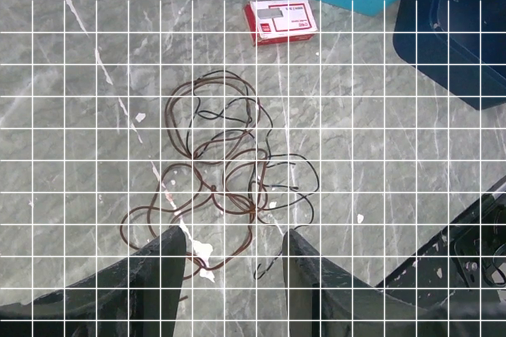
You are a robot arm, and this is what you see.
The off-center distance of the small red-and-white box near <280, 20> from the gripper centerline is 0.035 meters right.
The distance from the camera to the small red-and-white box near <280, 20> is 0.347 meters.
